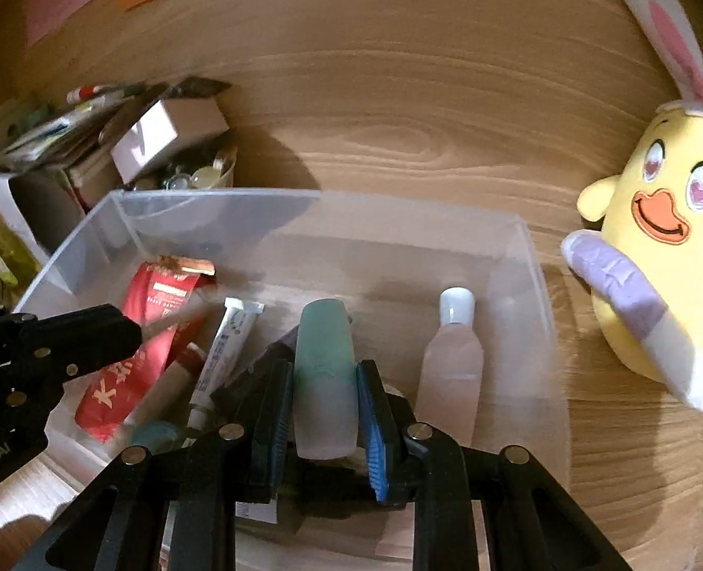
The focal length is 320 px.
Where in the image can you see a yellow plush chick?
(662,259)

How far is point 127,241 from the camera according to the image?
195mm

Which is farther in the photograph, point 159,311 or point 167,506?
point 159,311

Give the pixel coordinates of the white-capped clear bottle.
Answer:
(453, 358)

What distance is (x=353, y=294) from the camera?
205 millimetres

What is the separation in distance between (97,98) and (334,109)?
0.691 feet

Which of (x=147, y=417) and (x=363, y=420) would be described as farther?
(x=147, y=417)

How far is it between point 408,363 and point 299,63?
21.9 centimetres

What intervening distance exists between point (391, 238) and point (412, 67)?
130 millimetres

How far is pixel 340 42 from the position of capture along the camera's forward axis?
17.8 cm

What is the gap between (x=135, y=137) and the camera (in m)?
0.18

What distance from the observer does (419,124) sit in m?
0.21

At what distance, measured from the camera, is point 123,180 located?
20.0cm

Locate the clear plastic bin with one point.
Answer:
[531, 259]

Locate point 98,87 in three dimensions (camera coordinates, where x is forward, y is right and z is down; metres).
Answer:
(0.195, -0.240, -0.199)

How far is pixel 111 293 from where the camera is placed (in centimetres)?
18.2

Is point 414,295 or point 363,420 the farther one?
point 414,295

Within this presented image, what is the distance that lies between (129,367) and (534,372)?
0.694 ft

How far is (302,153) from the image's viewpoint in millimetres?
254

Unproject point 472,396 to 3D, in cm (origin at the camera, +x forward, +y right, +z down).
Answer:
(14.5, 6.1, 5.4)
